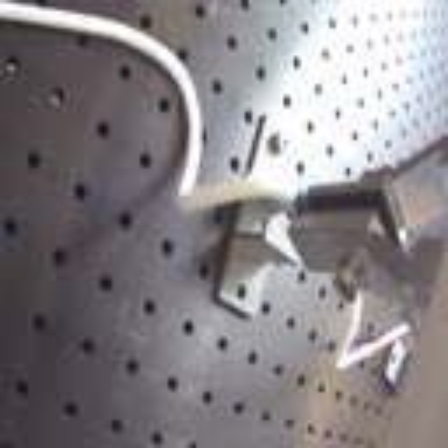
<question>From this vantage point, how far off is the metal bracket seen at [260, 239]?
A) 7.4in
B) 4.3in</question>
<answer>A) 7.4in</answer>
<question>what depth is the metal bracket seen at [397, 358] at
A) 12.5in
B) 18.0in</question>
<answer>A) 12.5in</answer>
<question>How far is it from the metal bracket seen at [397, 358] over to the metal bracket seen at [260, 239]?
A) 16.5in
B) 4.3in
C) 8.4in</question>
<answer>C) 8.4in</answer>
